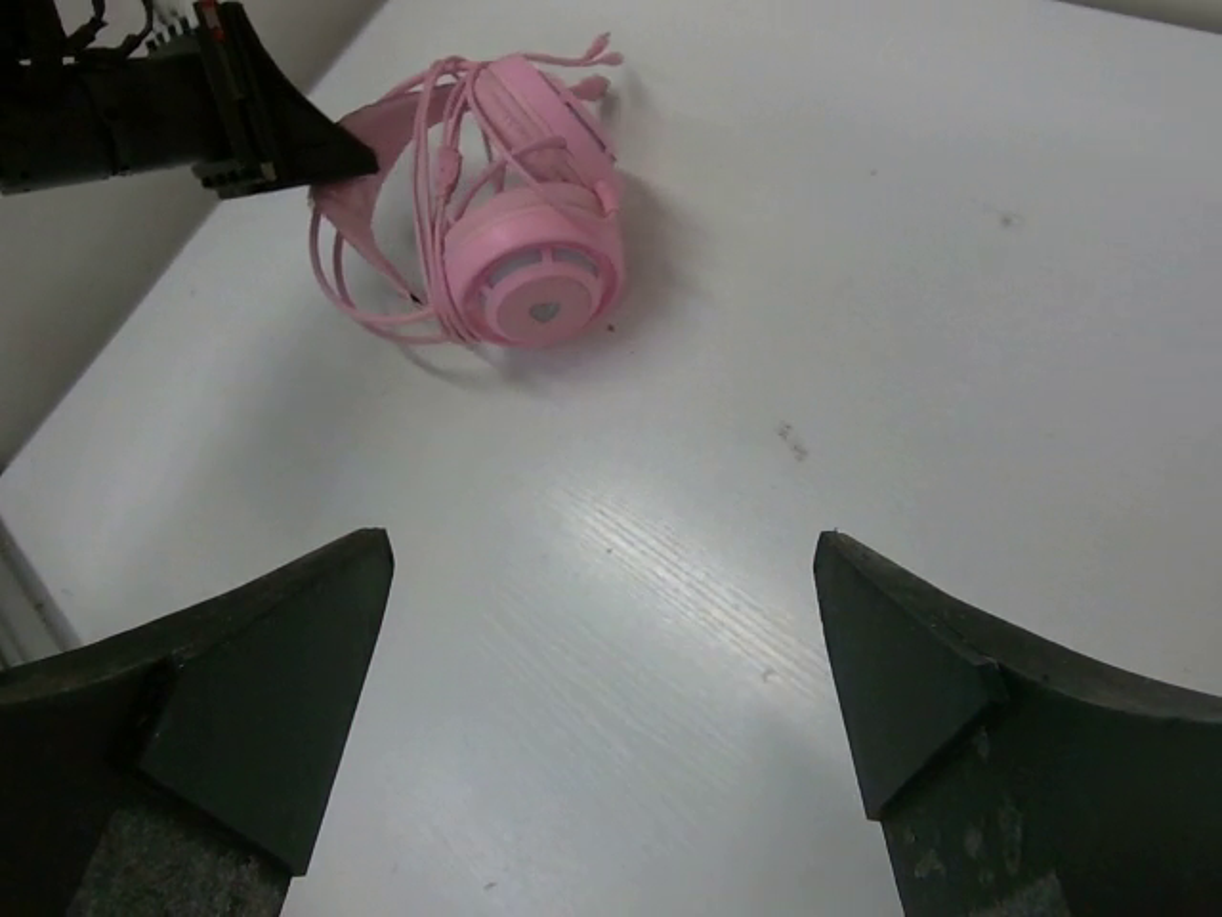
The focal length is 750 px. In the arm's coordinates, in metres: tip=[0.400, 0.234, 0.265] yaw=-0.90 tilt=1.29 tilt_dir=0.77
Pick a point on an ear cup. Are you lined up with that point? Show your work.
Ear cup: at (531, 272)
Going straight down, the gripper lands at: (787, 683)
Error right in the picture ≈ -0.099 m
Error up in the picture ≈ 0.194 m
Picture right, in the arm's axes = (cos(yaw), sin(yaw)) = (cos(-0.90), sin(-0.90)) = (0.622, -0.783)
Picture up, in the arm's axes = (-sin(yaw), cos(yaw)) = (0.783, 0.622)
Move = error right · picture right + error up · picture up = -0.099 · (0.622, -0.783) + 0.194 · (0.783, 0.622) = (0.090, 0.198) m
New position = tip + move = (0.400, 0.234) + (0.090, 0.198) = (0.490, 0.432) m
Distance to move = √(0.090² + 0.198²) = 0.217 m
Lined up (within 0.02 m)? 0.217 ≥ 0.02, so no
